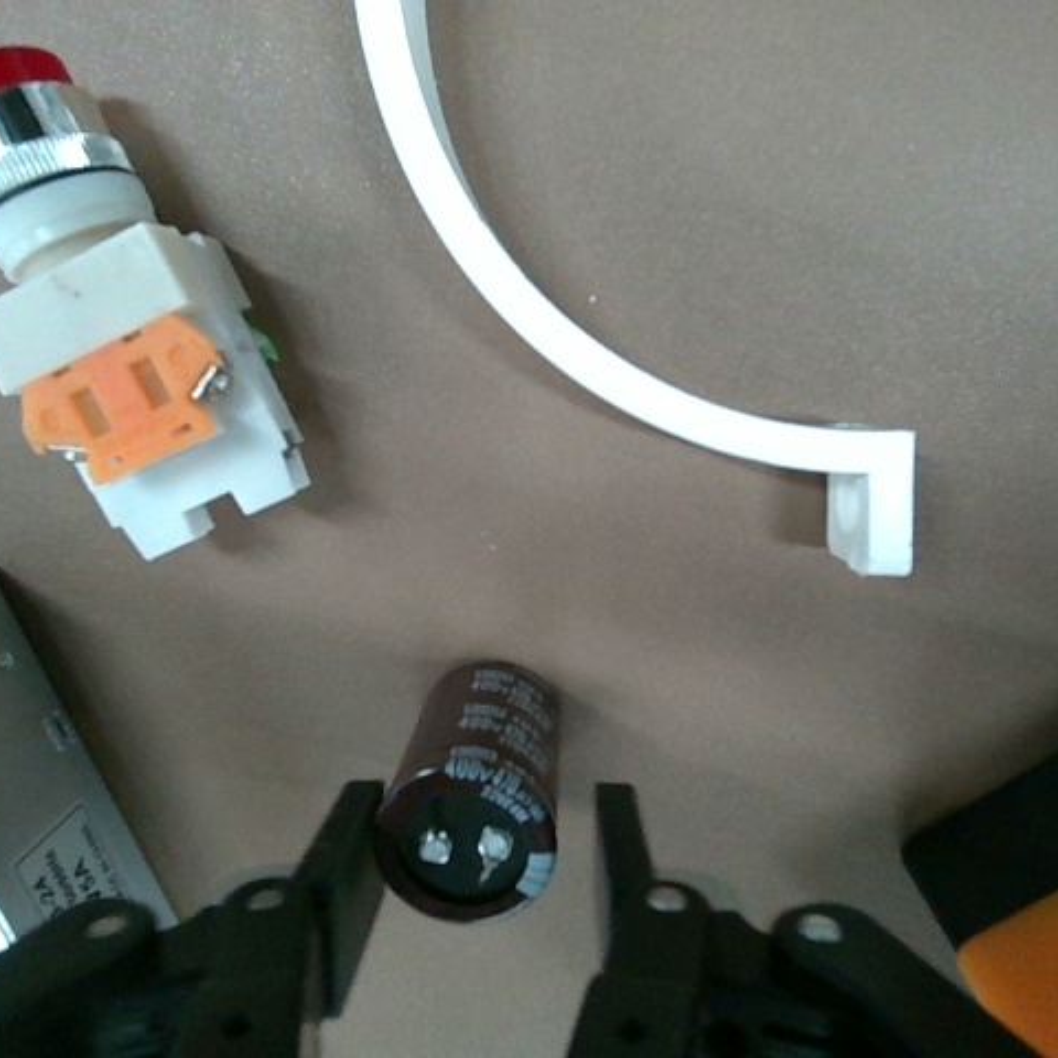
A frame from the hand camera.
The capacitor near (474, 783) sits 0.13m from the camera.
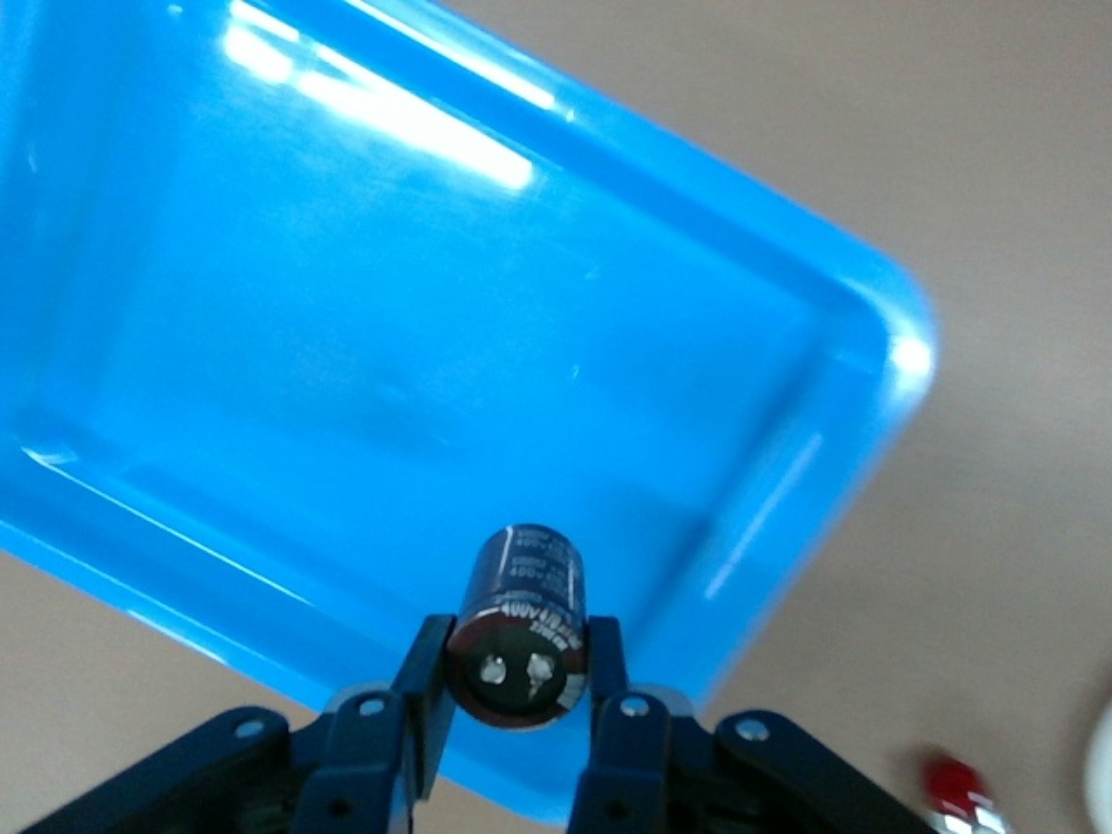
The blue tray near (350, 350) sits 0.27m from the camera.
